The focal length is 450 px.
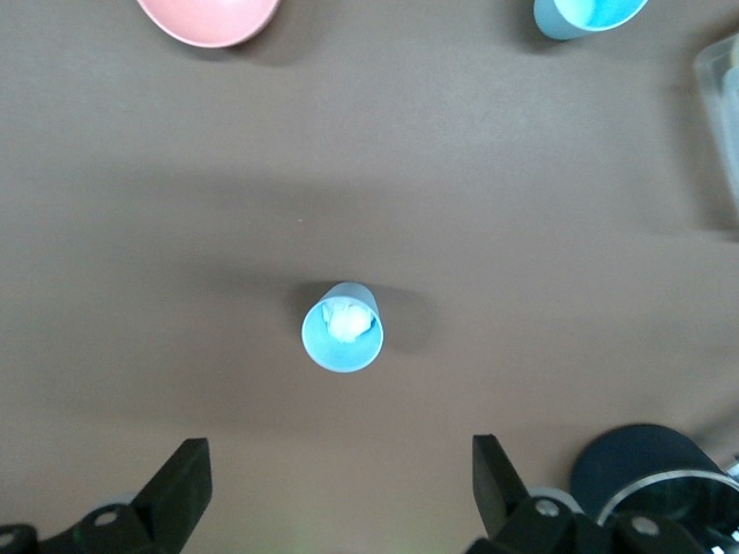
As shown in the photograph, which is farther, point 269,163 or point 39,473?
point 39,473

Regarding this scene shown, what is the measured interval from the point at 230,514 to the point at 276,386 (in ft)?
0.70

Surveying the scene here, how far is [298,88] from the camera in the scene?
43.3cm

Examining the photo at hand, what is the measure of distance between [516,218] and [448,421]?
9.91 inches

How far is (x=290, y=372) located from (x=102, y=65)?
37.5 cm

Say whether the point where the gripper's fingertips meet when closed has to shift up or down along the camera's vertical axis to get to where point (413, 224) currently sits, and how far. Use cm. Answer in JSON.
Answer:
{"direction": "up", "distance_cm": 11.6}

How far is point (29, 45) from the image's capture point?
1.430 ft

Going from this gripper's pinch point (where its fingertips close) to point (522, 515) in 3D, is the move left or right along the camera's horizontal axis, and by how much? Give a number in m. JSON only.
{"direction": "right", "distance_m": 0.045}

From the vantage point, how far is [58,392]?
1.829 ft

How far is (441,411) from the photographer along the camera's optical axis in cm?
53.1

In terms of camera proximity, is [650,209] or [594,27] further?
[650,209]

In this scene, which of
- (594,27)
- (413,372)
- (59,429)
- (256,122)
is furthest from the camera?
(59,429)

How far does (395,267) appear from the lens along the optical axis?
481 mm

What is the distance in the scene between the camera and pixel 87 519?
10.3 centimetres

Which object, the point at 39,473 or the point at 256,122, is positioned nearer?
the point at 256,122

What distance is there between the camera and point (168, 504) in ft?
0.39

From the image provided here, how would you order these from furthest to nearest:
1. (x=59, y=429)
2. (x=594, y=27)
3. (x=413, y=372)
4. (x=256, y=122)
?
(x=59, y=429)
(x=413, y=372)
(x=256, y=122)
(x=594, y=27)

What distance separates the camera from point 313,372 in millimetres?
526

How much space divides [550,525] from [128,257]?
0.51m

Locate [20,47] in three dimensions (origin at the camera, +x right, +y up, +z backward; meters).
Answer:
(-0.346, 0.227, -0.437)

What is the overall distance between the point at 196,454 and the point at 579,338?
1.487 ft

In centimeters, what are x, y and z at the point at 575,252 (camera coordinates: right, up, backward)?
(21.2, 2.8, -46.3)

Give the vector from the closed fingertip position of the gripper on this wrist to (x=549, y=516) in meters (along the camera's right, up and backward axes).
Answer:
(0.051, 0.006, 0.064)

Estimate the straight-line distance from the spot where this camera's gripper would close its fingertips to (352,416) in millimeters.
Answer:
392

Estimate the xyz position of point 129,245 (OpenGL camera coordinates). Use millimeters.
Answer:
(-268, 37, -492)

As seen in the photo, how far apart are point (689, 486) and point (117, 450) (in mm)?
693

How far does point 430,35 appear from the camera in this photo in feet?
1.35
